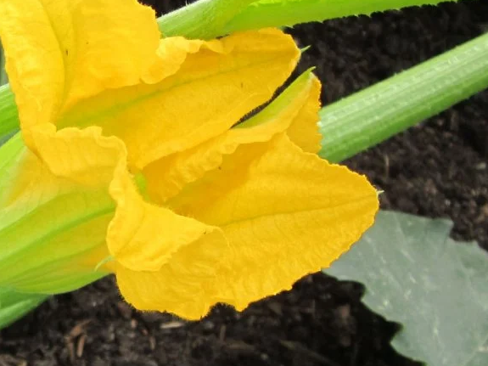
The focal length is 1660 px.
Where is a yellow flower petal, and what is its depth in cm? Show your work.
Pixel: (192, 94)
Edges: (65, 123), (296, 47)
Apparent span = √((296 − 65)² + (123 − 47)²) = 243 px
Real span ≈ 7.3 cm
Distance = focal length × real span / apparent span = 1660 × 7.3 / 243 = 49.9 cm
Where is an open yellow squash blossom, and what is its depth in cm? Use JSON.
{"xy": [147, 148], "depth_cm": 49.9}
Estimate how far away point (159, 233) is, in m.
0.465
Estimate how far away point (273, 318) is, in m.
0.917
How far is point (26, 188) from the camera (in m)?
0.509
